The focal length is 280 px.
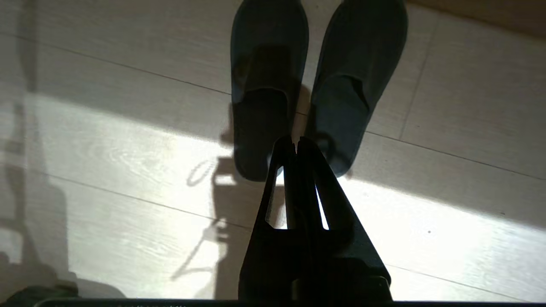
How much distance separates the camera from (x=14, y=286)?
0.455 meters

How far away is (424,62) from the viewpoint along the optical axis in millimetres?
400

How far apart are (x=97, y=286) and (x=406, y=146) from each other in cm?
54.7

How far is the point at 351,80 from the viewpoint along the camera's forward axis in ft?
1.169

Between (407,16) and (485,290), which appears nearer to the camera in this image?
(407,16)

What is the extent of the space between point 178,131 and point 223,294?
272mm

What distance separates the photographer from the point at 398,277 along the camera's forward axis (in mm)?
444

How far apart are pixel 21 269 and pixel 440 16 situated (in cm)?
76.5

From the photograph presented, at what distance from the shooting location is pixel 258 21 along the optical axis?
370 millimetres

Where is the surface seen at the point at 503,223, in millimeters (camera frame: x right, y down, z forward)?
(359, 109, 430)

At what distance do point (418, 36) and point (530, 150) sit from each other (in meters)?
0.245

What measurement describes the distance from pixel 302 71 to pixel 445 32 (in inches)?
8.35

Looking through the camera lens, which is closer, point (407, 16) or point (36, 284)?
point (407, 16)

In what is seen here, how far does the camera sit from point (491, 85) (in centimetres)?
40.2

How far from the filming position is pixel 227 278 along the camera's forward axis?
1.476 ft

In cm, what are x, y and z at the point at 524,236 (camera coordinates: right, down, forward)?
(39.4, 13.0, 43.2)

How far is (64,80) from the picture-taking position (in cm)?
41.2

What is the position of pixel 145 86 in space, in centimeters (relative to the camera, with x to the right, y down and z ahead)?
(-19.4, -10.1, 41.1)

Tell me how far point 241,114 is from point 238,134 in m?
0.031

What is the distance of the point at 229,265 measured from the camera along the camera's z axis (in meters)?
0.447
